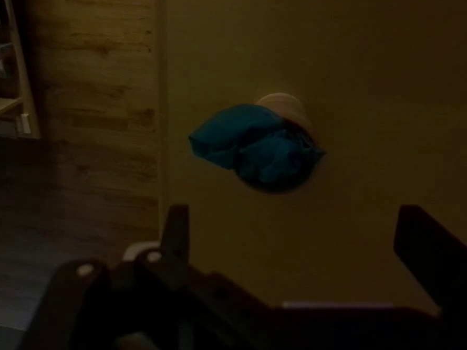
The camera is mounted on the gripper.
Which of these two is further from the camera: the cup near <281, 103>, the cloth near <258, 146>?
cup
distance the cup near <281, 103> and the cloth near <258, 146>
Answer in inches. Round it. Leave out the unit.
4
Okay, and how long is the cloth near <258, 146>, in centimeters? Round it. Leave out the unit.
13
